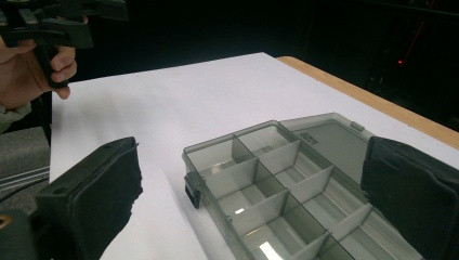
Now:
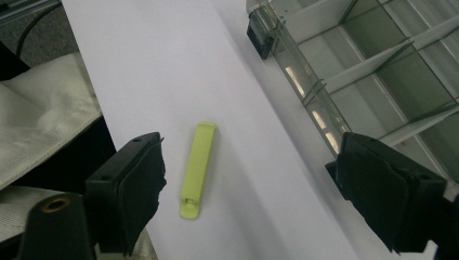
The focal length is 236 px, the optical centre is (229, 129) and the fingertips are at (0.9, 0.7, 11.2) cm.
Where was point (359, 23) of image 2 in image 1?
[268, 183]
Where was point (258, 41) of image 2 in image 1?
[190, 195]
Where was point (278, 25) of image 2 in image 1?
[202, 182]
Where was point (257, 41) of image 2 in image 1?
[190, 195]
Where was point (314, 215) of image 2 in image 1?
out of view
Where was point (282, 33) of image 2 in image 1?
[204, 187]
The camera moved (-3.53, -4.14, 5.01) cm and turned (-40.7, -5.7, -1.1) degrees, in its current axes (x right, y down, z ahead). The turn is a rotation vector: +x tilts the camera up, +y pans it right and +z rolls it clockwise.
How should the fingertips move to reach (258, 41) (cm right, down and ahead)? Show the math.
Match in image 1: (190, 195)
Lens distortion: small
Corrected for the turn = (190, 195) rotated by (40.7, 5.7, 1.1) degrees = (214, 18)
Shift in x = 214 - 258 = -44 px
Pixels from centre = 214 - 229 = -15 px
Depth = (focal length · move right - pixels from centre · move ahead) / shift = (236 · (-3.53) - (-15) · 5.01) / (-44) = (-833.08 - (-75.15)) / (-44) = -757.93 / (-44) = 17.2 cm
Right of the camera = (x - centre x) · depth / focal length = (258 - 229) · 17.2 / 236 = 2.1 cm
Down from the camera = (y - centre y) · depth / focal length = (41 - 129) · 17.2 / 236 = -6.4 cm
From the fingertips = (right, down, depth) - fingertips = (2.1, -6.4, 17.2) - (0.9, 0.7, 11.2) = (1.2, -7.1, 6.0) cm
Between the fingers? no
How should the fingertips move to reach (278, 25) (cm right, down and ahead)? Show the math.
Match in image 1: (202, 182)
Lens distortion: small
Corrected for the turn = (202, 182) rotated by (40.7, 5.7, 1.1) degrees = (226, 3)
Shift in x = 226 - 278 = -52 px
Pixels from centre = 226 - 229 = -3 px
Depth = (focal length · move right - pixels from centre · move ahead) / shift = (236 · (-3.53) - (-3) · 5.01) / (-52) = (-833.08 - (-15.03)) / (-52) = -818.05 / (-52) = 15.7 cm
Right of the camera = (x - centre x) · depth / focal length = (278 - 229) · 15.7 / 236 = 3.3 cm
Down from the camera = (y - centre y) · depth / focal length = (25 - 129) · 15.7 / 236 = -6.9 cm
From the fingertips = (right, down, depth) - fingertips = (3.3, -6.9, 15.7) - (0.9, 0.7, 11.2) = (2.4, -7.6, 4.5) cm
Between the fingers? no
